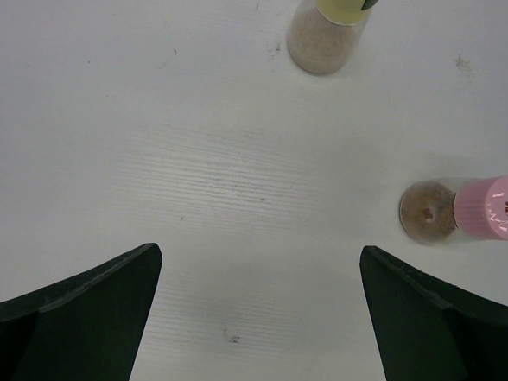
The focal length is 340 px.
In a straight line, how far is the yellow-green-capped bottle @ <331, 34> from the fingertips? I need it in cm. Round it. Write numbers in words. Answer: twenty centimetres
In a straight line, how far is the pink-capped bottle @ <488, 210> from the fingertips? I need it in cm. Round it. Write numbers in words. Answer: seventeen centimetres
